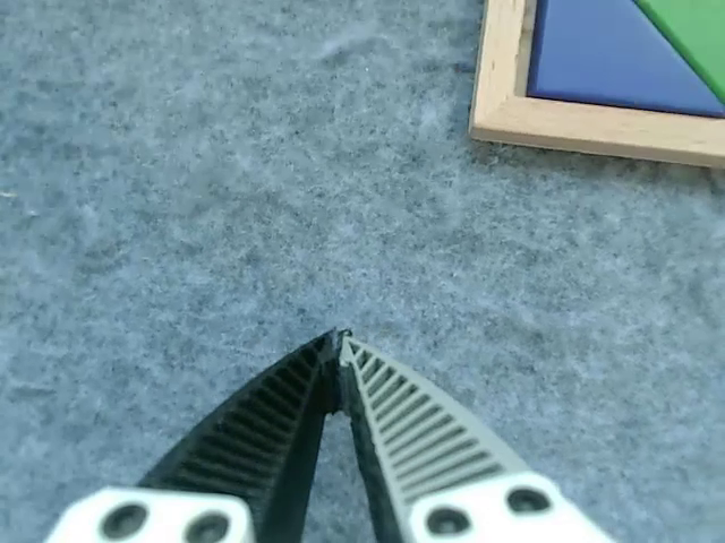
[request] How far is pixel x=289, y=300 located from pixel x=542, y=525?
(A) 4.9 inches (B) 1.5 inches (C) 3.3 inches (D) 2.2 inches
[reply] C
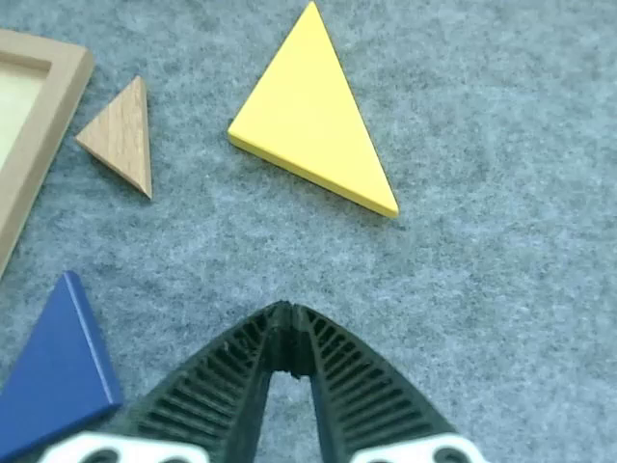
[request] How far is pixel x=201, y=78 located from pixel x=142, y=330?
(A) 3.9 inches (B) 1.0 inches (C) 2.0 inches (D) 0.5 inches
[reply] A
